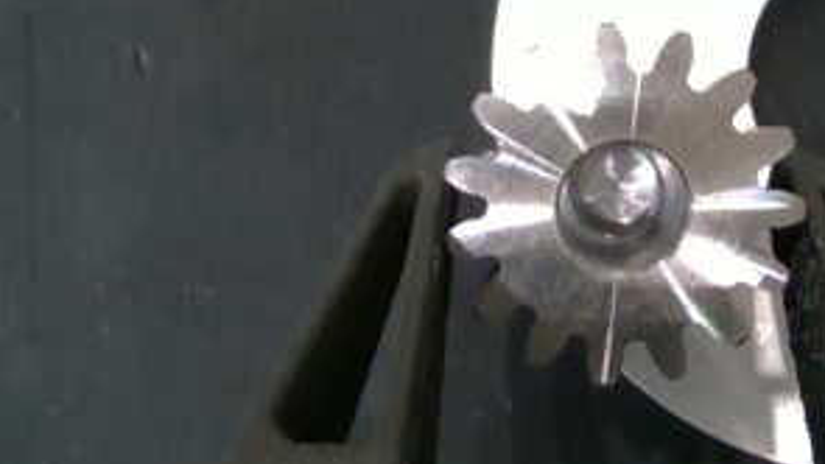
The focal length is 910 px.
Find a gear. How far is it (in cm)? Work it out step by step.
Location: (630, 219)
Endpoints: (482, 292), (774, 126)
Apparent size = √((774 − 482)² + (292 − 126)²) = 336 px
Real size ≈ 3.9 cm
Depth = focal length × real size ÷ apparent size = 910 × 3.9 ÷ 336 = 10.6 cm
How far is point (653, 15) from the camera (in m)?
0.16
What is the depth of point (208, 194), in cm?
16.1
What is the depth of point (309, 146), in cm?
16.2
